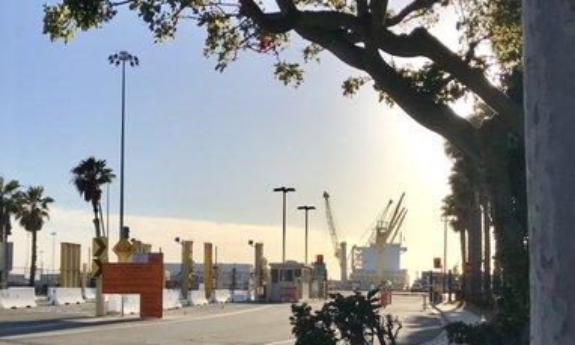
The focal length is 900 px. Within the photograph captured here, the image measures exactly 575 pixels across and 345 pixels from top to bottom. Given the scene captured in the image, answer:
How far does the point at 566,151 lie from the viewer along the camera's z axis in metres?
2.03

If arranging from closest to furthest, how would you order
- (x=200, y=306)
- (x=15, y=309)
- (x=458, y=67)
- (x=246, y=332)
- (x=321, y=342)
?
1. (x=321, y=342)
2. (x=458, y=67)
3. (x=246, y=332)
4. (x=15, y=309)
5. (x=200, y=306)

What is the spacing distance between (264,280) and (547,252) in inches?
2875

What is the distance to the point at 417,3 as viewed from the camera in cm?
1292

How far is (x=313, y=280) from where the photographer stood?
257ft

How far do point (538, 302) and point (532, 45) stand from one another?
604 millimetres

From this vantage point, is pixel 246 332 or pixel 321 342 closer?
pixel 321 342

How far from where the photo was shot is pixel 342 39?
11.4m

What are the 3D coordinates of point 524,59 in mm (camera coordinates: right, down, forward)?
(575, -274, 2189)

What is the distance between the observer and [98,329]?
27.0 m

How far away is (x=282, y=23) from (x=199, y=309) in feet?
117

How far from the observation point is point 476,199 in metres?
53.3

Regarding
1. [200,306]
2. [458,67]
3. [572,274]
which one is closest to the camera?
[572,274]

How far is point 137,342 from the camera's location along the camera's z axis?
880 inches

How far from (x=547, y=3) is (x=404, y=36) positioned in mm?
9194

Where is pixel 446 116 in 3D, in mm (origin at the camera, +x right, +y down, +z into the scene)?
(1885, -660, 10678)

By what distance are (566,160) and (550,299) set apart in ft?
1.03

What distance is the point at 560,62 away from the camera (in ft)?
6.76

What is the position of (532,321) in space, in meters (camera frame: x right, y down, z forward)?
(0.58, 0.35, 2.11)

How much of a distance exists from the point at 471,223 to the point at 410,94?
50.1 m

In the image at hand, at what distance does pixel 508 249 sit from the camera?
10.1 meters

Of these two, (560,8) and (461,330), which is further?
(461,330)

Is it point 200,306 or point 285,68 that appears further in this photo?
point 200,306
